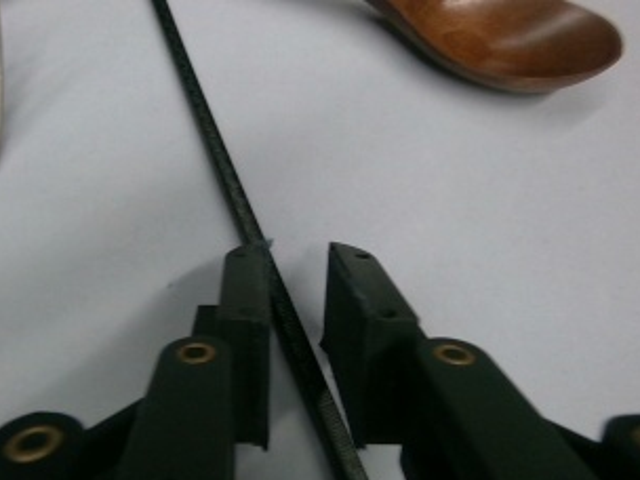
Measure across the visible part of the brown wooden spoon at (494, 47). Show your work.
Actual size ~ 6.1 cm
Endpoints: (415, 47), (622, 47)
Size in pixels = 622 - 415 = 207 px
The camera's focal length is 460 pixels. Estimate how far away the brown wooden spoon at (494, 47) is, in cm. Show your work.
Depth = focal length * actual size / size in pixels = 460 * 6.1 / 207 = 13.6 cm
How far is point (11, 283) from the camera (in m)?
0.115
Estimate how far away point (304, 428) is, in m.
0.108
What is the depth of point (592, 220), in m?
0.135
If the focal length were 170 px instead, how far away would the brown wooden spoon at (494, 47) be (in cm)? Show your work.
Depth = focal length * actual size / size in pixels = 170 * 6.1 / 207 = 5.0 cm
